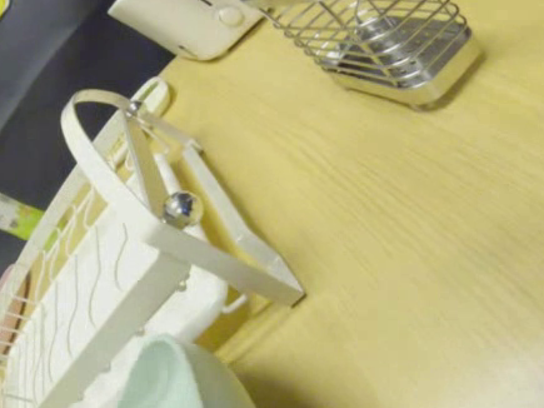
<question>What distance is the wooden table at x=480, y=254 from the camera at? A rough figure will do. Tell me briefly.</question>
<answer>Approximately 146 millimeters.</answer>
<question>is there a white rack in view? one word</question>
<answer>Yes</answer>
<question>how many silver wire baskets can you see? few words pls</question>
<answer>just one</answer>
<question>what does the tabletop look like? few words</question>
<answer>light yellowish wood grain</answer>
